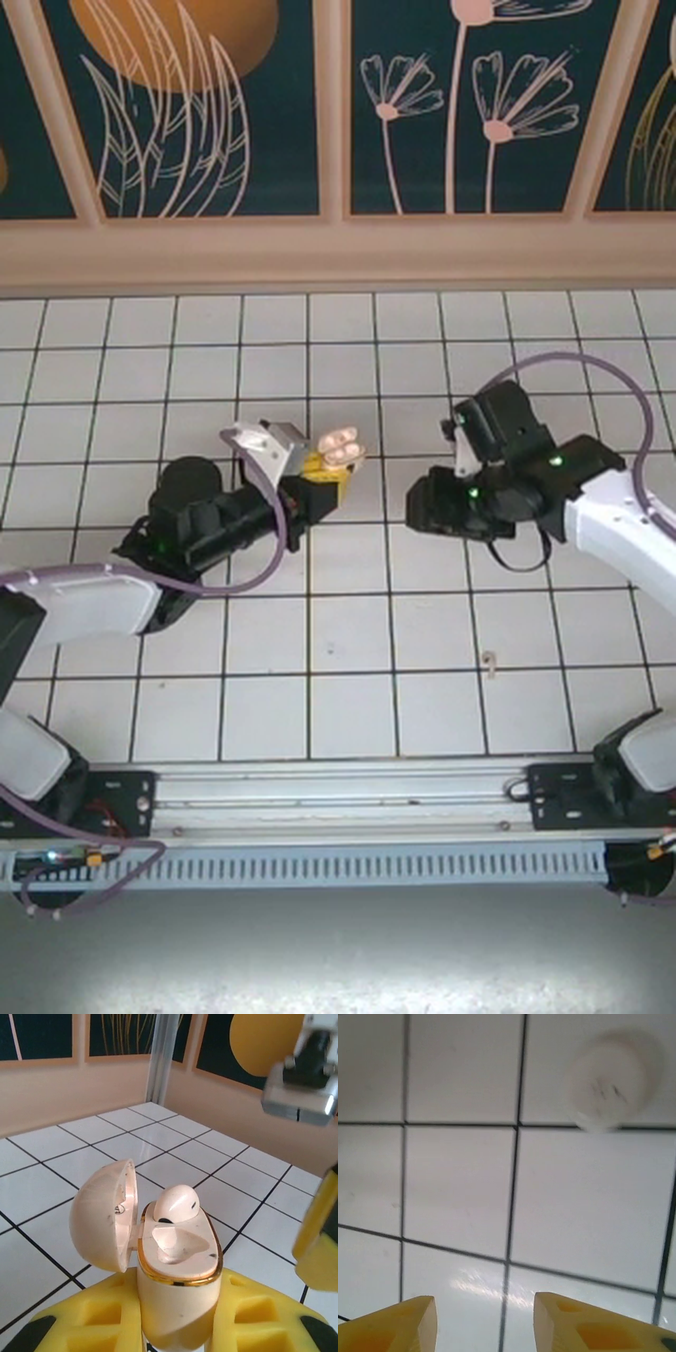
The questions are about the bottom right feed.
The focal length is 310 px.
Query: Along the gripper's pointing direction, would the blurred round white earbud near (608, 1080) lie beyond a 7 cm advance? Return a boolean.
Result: True
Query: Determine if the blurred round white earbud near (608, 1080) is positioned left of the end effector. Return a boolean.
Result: False
